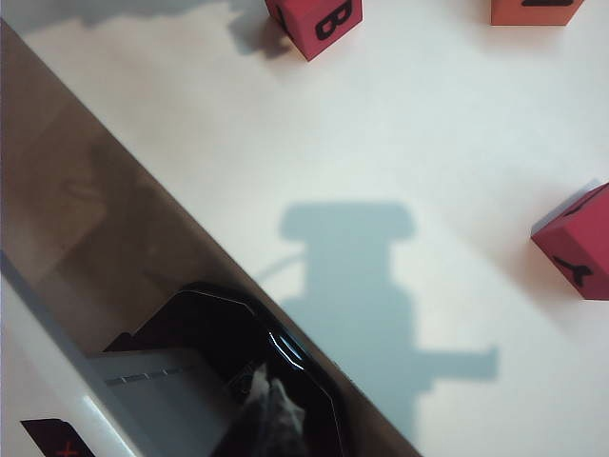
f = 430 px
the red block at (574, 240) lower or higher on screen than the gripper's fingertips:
higher
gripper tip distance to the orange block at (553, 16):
12.4 inches
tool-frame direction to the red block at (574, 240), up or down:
down
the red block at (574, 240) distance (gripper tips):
8.2 inches
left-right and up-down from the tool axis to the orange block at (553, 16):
right 6.6 inches / up 2.0 inches
